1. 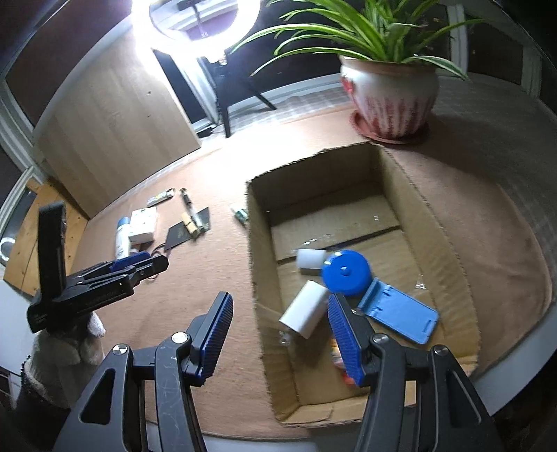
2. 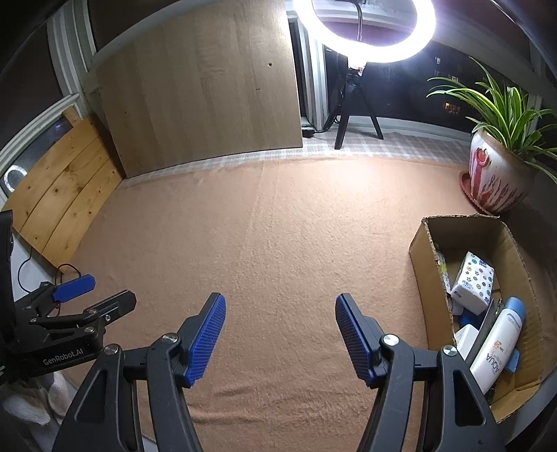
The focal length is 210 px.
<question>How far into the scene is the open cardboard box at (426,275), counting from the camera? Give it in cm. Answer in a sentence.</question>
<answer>The z-distance from the camera to the open cardboard box at (426,275) is 20.5 centimetres.</answer>
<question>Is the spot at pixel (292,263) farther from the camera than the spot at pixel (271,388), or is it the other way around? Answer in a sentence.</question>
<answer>Of the spot at pixel (292,263) and the spot at pixel (271,388), the camera is farther from the spot at pixel (292,263).</answer>
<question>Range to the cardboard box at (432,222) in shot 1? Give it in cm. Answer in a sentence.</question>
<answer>The distance between the lens and the cardboard box at (432,222) in shot 1 is 15.9 centimetres.</answer>
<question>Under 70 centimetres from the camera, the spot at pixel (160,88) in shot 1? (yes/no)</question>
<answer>yes</answer>
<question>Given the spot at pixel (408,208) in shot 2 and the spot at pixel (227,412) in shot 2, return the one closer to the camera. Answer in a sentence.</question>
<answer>Comparing the spot at pixel (408,208) in shot 2 and the spot at pixel (227,412) in shot 2, the smaller distance from the camera belongs to the spot at pixel (227,412) in shot 2.</answer>
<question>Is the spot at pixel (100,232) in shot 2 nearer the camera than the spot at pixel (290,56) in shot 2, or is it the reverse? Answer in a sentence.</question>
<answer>The spot at pixel (100,232) in shot 2 and the spot at pixel (290,56) in shot 2 differ in depth, and the closer of them is the spot at pixel (290,56) in shot 2.</answer>
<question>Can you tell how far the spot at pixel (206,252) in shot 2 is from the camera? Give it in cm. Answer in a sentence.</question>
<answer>The spot at pixel (206,252) in shot 2 appears at a camera distance of 31.4 centimetres.</answer>
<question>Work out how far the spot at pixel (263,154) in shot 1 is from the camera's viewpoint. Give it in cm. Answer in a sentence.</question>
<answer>The spot at pixel (263,154) in shot 1 is at a depth of 38.1 centimetres.</answer>
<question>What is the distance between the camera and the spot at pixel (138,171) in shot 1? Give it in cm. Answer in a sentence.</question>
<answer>The camera is separated from the spot at pixel (138,171) in shot 1 by 50.8 centimetres.</answer>
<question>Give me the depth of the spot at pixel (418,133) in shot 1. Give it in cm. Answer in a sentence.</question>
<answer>The picture puts the spot at pixel (418,133) in shot 1 at a depth of 28.3 centimetres.</answer>
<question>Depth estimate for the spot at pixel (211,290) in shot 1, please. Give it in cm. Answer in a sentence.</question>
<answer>The spot at pixel (211,290) in shot 1 lies at roughly 26.6 centimetres from the camera.</answer>
